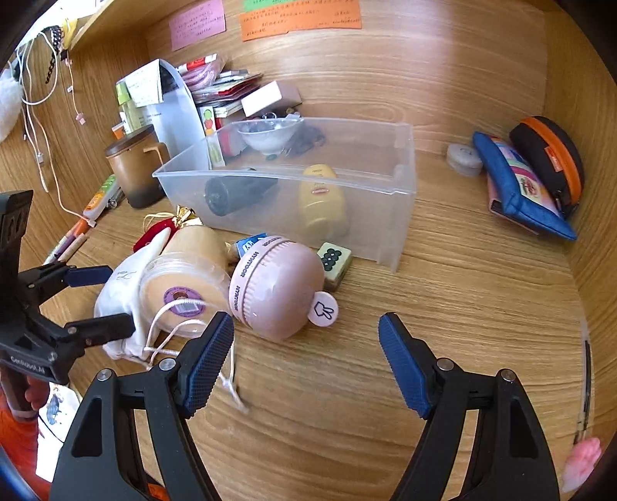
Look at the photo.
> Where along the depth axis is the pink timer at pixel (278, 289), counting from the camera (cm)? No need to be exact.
The camera is 12 cm from the pink timer at pixel (278, 289).
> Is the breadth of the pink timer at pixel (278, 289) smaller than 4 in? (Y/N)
Y
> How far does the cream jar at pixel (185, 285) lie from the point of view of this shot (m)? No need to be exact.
Estimated at 0.13 m.
